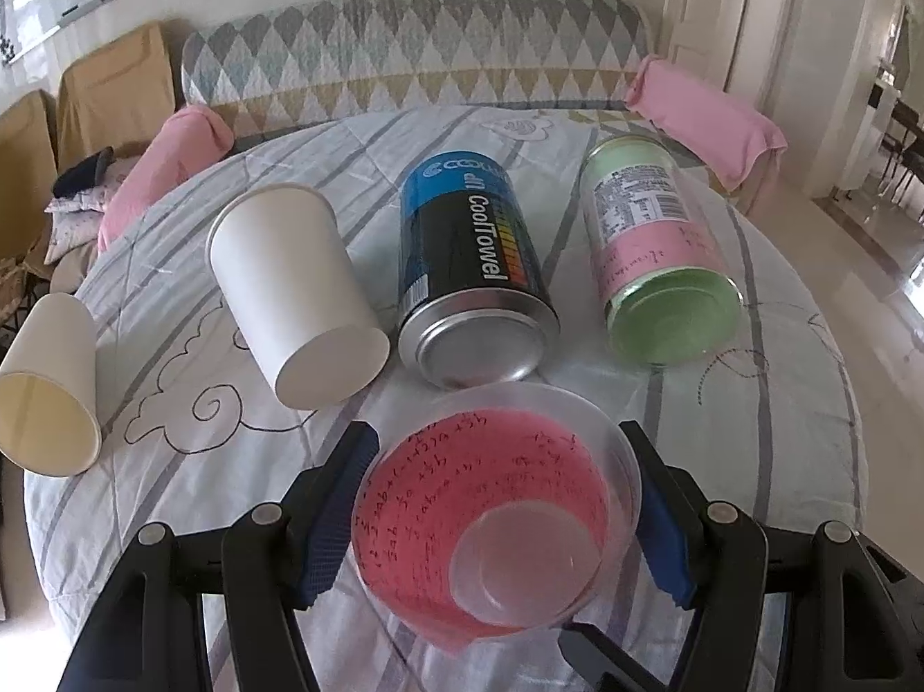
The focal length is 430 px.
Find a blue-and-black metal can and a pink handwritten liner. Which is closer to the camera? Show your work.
Blue-and-black metal can: pixel (473, 271), depth ≈ 14.9 cm
Pink handwritten liner: pixel (431, 496), depth ≈ 8.9 cm
Comparison: 8.9 < 14.9
Answer: pink handwritten liner
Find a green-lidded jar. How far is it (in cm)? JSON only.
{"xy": [653, 257], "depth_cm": 15.9}
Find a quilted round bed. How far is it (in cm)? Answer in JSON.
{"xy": [743, 416], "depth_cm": 17.2}
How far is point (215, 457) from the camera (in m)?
0.149
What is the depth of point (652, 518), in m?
0.080
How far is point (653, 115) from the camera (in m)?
1.263
